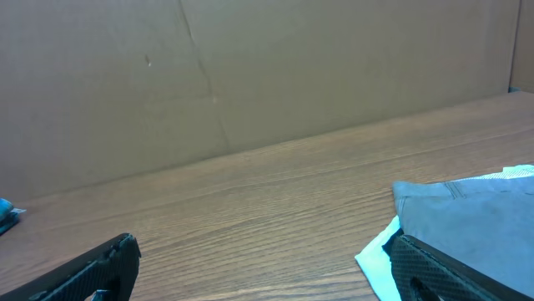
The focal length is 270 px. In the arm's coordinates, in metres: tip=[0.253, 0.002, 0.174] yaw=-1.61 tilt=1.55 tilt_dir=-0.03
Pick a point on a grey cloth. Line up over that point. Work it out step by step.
Grey cloth: pixel (468, 216)
Spot straight below the gripper: below the image
Offset right in the image ≈ 0.199 m
Offset up in the image ≈ 0.178 m
Image right, in the arm's axes = (cos(yaw), sin(yaw)) = (cos(-1.61), sin(-1.61)) = (-0.039, -0.999)
Image up, in the arm's axes = (-sin(yaw), cos(yaw)) = (0.999, -0.039)
Move = offset right × image right + offset up × image up = 0.199 × (-0.039, -0.999) + 0.178 × (0.999, -0.039) = (0.170, -0.206) m
New position = tip + move = (0.253, 0.002) + (0.170, -0.206) = (0.423, -0.204) m
Distance to move = √(0.170² + (-0.206)²) = 0.267 m
Lined up to begin with (within 0.02 m)? 0.267 ≥ 0.02, so no
